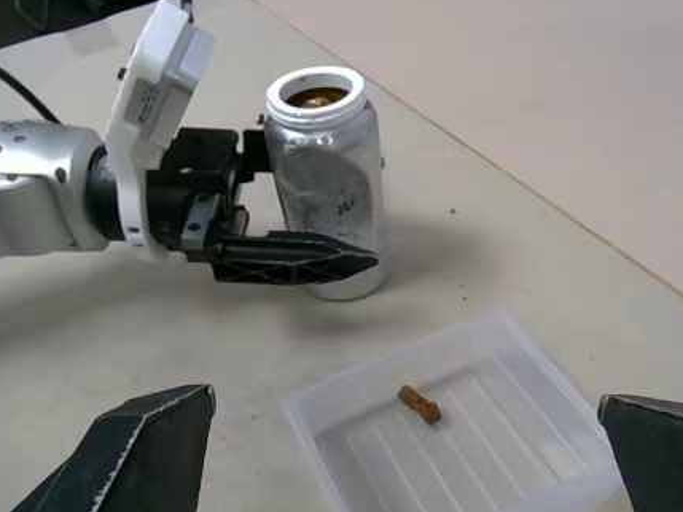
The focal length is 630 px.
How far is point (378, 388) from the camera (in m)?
0.296
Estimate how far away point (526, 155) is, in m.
0.420
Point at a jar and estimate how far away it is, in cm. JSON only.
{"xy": [322, 129], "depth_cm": 28.2}
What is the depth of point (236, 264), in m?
0.292
